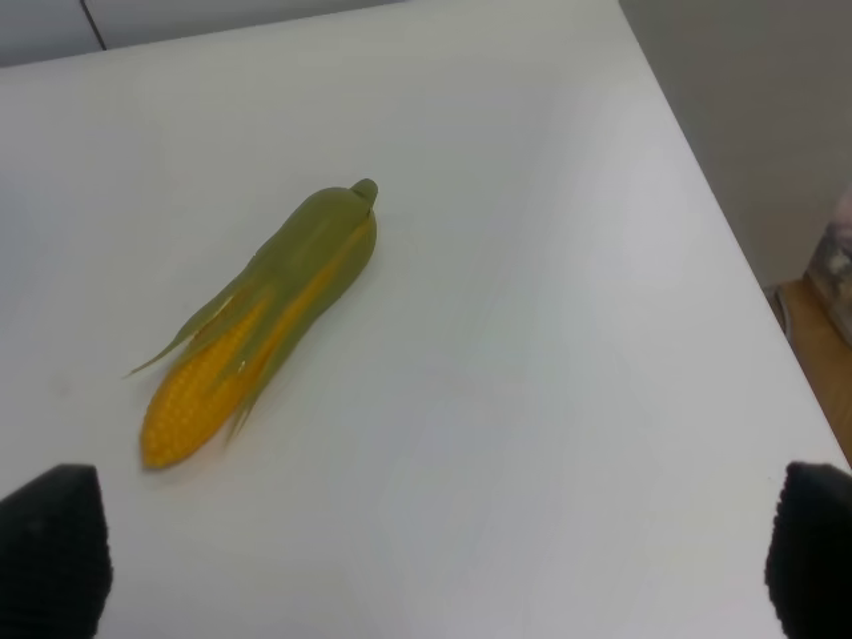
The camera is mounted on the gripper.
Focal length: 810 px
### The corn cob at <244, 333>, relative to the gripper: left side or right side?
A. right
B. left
B

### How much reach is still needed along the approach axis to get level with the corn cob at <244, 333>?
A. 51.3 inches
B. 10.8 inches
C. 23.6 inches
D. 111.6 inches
B

